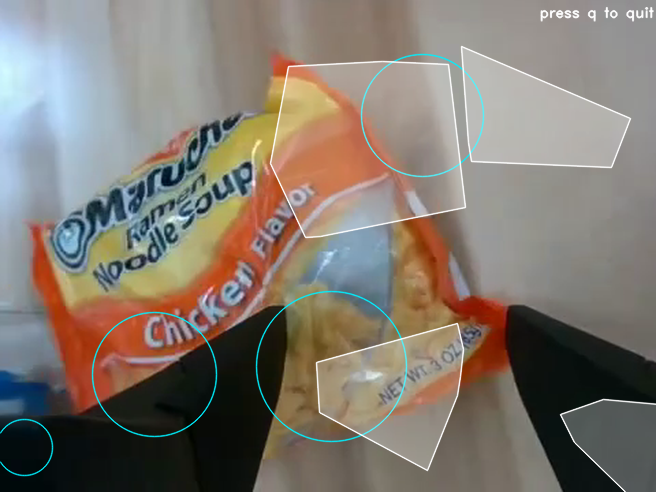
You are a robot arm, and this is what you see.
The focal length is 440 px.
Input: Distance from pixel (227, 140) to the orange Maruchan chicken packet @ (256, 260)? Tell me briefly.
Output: approx 1.5 in
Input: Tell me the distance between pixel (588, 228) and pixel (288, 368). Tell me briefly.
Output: approx 3.5 in
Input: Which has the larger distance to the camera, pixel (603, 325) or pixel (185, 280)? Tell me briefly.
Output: Pixel (185, 280).
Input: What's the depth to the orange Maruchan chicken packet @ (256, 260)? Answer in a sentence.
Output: The depth is 4.9 in.
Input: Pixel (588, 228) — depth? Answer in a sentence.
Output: I'd estimate 4.6 in.
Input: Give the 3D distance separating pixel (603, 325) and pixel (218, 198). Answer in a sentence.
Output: It's about 4.4 in.
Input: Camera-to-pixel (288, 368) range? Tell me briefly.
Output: 4.6 in from the camera.
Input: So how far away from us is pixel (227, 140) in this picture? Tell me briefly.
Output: Maybe 5.2 in.
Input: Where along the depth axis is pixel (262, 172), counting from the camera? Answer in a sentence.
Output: It's roughly 4.9 in from the lens.
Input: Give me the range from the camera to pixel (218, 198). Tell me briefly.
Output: 5.2 in, roughly.
